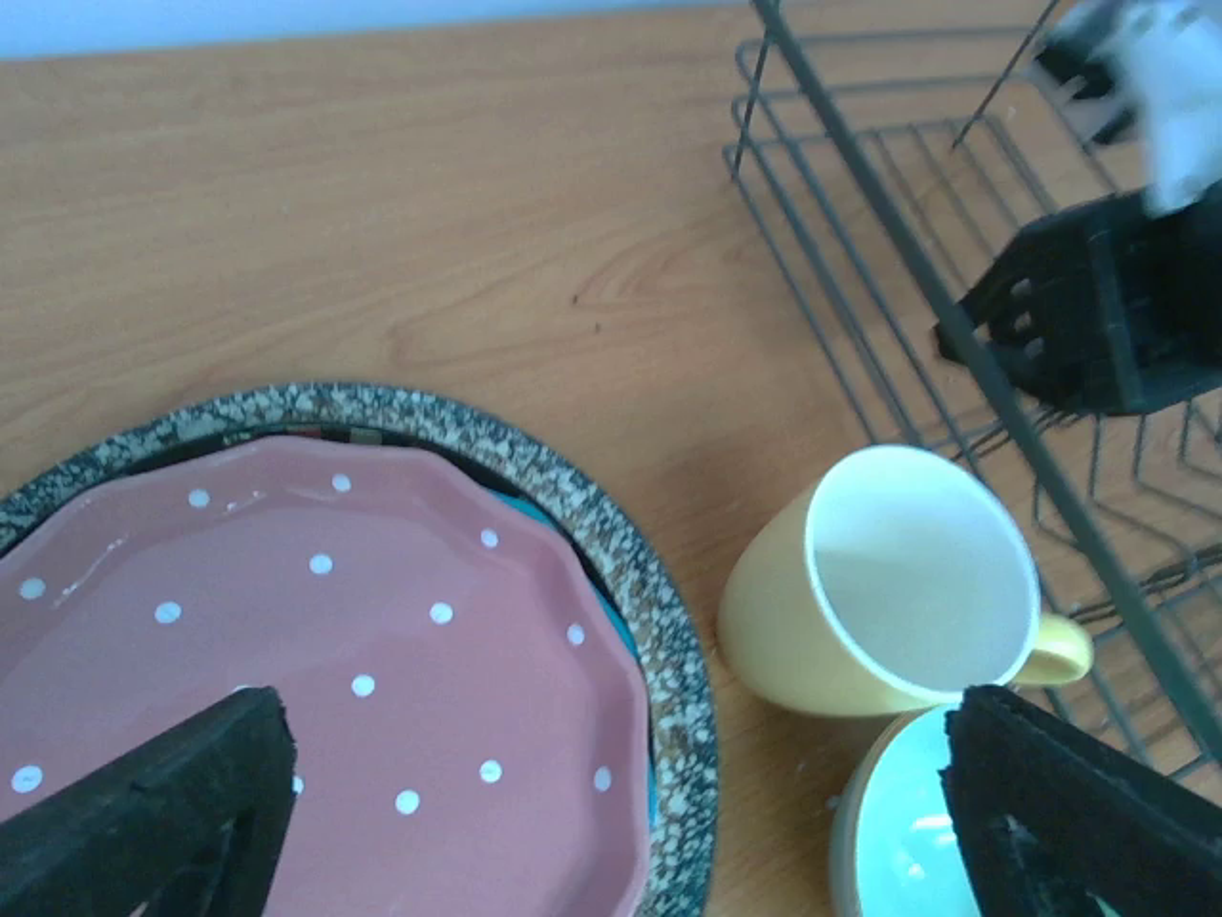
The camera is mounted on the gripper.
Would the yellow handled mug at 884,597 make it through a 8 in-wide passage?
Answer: Yes
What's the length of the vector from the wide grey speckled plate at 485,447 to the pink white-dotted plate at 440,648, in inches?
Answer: Somewhere around 4 in.
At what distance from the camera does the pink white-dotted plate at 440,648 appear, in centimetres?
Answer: About 23 cm.
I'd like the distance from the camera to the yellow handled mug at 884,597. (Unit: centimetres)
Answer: Roughly 30 cm from the viewpoint.
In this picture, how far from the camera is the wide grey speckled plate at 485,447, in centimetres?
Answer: About 30 cm from the camera.
